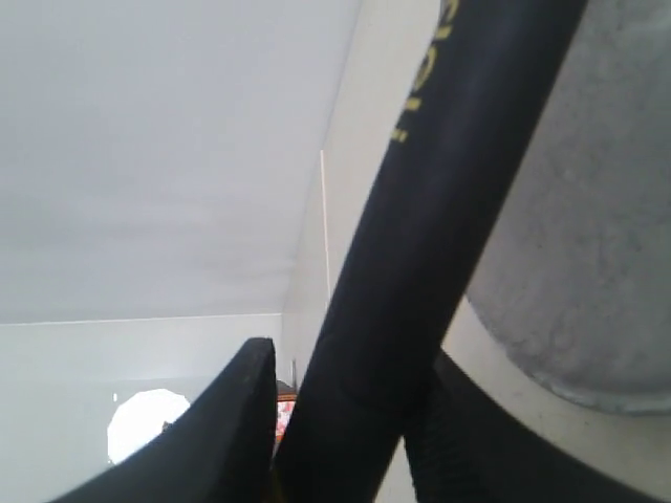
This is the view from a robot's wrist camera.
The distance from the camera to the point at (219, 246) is 40.6 in.
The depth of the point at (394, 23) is 15.5 in.
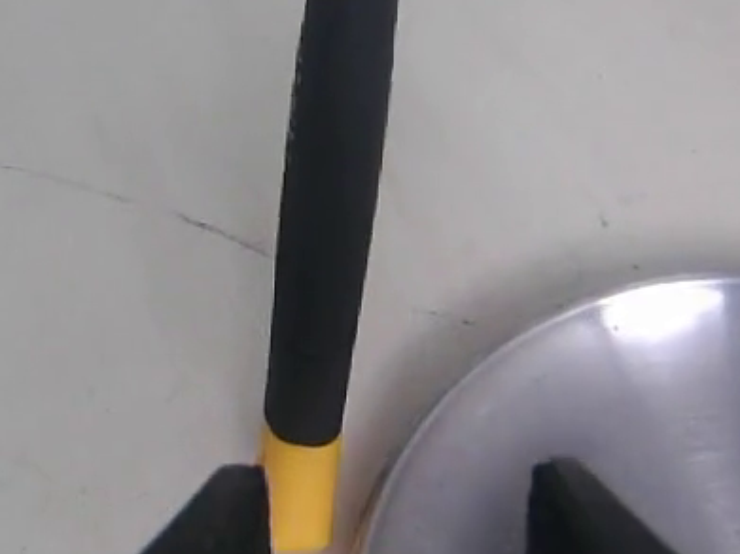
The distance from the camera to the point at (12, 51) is 19.0 in.
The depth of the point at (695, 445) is 10.1 in.
